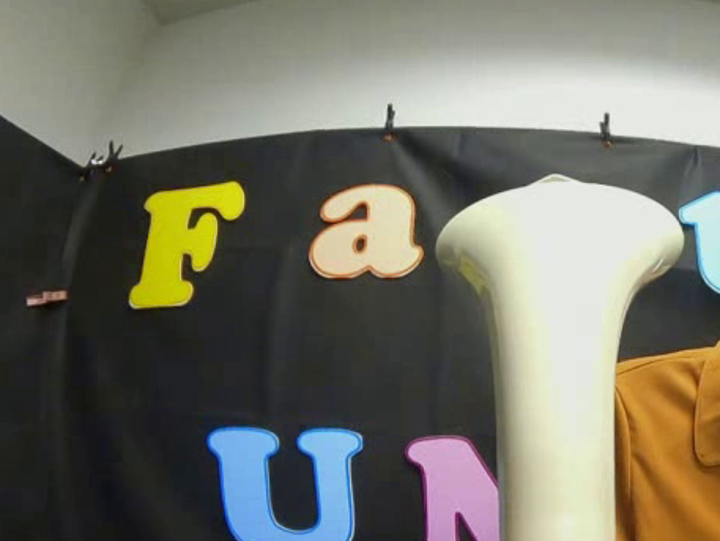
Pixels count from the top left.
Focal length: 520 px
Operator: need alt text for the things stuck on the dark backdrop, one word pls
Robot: Letters
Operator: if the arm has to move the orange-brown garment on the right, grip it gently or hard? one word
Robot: Gently
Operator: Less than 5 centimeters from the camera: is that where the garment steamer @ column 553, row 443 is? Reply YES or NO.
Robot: NO.
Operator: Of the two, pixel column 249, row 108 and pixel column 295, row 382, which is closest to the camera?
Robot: Pixel column 295, row 382.
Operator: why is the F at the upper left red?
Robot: It's not red, it's yellow.
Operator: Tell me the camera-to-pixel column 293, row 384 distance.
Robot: About 99.3 centimeters.
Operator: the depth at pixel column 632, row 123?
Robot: About 114.5 centimeters.
